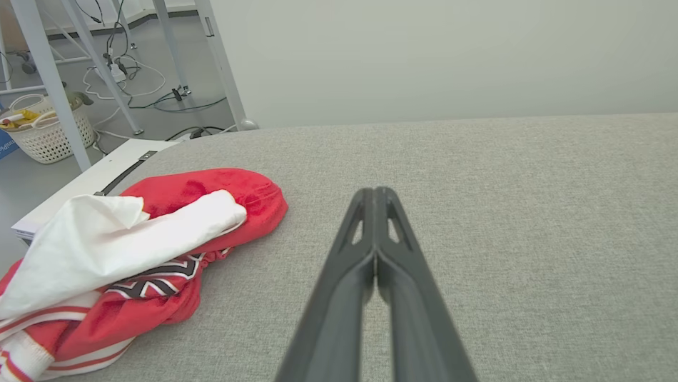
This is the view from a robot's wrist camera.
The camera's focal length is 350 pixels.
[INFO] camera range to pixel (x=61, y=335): 22.5 cm
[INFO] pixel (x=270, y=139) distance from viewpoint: 46.6 cm
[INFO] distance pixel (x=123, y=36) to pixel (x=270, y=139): 255.4 cm
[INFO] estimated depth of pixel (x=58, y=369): 23.9 cm
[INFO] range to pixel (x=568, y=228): 27.0 cm
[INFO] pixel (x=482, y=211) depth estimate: 29.8 cm
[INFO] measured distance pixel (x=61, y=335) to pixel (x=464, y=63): 64.3 cm
